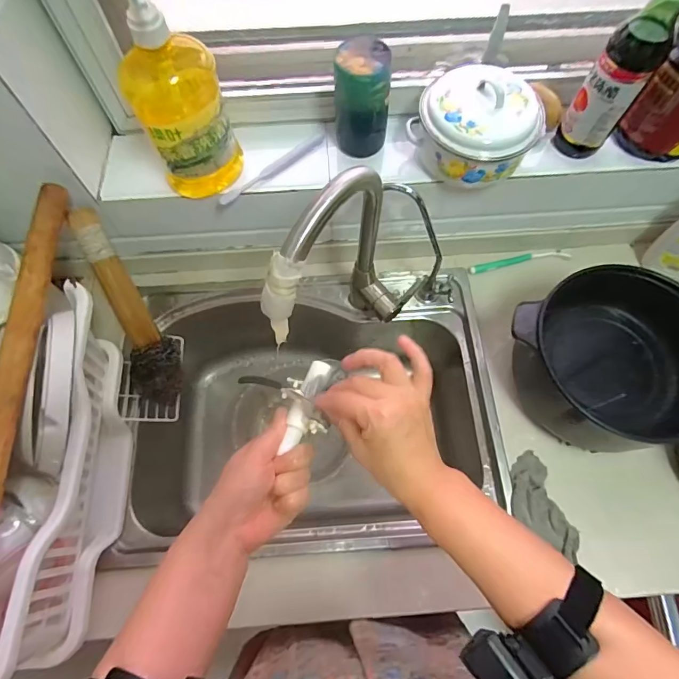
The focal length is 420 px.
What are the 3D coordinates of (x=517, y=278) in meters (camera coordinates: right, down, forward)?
(0.307, -0.105, 0.734)

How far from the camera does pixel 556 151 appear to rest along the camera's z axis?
66.6cm

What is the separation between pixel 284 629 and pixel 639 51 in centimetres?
88.2

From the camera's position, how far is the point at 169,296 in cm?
73.5

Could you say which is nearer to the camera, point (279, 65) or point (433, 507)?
point (433, 507)

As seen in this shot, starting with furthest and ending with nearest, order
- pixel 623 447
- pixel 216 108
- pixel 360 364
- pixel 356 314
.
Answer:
pixel 356 314 → pixel 623 447 → pixel 216 108 → pixel 360 364

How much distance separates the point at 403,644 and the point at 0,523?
464 mm

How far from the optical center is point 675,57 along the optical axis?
546mm

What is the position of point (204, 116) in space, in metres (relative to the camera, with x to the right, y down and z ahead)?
(-0.160, -0.265, 0.506)

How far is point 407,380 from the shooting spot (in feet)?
1.278

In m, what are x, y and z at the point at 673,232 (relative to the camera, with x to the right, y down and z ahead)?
(0.563, -0.181, 0.716)

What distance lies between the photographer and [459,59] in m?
0.608

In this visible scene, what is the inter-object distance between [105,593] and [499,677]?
1.590ft

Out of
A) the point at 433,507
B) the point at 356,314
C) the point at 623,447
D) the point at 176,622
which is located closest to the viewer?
the point at 176,622

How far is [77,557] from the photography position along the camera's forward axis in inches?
20.68

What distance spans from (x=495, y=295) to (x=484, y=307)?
0.029m

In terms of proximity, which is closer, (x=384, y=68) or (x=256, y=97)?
(x=384, y=68)

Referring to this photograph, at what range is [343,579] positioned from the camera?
0.539m

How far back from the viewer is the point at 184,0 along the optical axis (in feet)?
1.636

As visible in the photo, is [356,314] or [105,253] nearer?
[105,253]

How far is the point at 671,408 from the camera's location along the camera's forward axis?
58.4 cm

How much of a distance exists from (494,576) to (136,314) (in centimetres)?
56.5

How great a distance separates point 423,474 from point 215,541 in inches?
7.04
